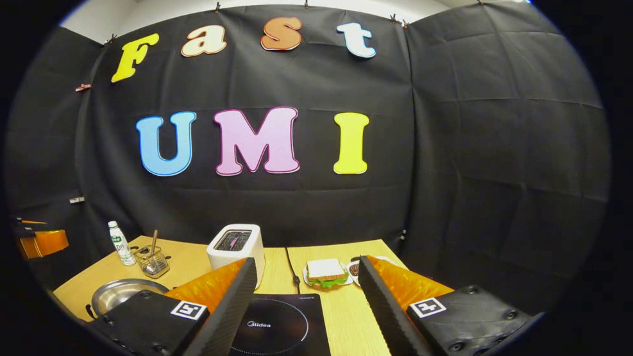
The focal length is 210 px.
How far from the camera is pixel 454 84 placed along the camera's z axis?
2.330 ft

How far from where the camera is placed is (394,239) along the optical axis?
3.464 ft

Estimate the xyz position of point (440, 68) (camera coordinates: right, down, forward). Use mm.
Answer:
(634, -603, 757)

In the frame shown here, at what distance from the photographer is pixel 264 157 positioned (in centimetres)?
85.9

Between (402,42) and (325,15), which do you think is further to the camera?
(402,42)

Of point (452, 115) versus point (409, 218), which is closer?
point (452, 115)

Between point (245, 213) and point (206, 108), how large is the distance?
565 millimetres

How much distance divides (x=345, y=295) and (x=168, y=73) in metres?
1.246

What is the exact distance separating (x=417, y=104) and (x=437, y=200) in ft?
1.842

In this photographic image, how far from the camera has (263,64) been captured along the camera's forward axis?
783 mm

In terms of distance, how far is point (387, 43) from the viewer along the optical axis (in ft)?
2.915

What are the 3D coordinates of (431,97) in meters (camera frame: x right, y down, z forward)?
(0.583, -0.445, 0.849)

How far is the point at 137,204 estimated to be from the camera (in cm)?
73.4

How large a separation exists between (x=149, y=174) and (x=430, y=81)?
1498mm

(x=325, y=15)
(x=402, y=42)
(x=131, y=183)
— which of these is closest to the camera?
(x=131, y=183)

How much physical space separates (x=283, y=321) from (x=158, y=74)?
1.209 meters

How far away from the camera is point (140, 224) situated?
74.4 cm

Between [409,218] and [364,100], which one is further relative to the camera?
[409,218]

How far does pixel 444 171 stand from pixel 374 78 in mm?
614

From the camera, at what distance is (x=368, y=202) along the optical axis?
0.983 m

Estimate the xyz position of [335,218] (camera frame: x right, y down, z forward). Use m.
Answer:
(0.092, 0.218, 0.962)

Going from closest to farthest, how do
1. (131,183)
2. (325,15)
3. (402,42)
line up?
1. (131,183)
2. (325,15)
3. (402,42)

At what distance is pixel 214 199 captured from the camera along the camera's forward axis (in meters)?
0.844
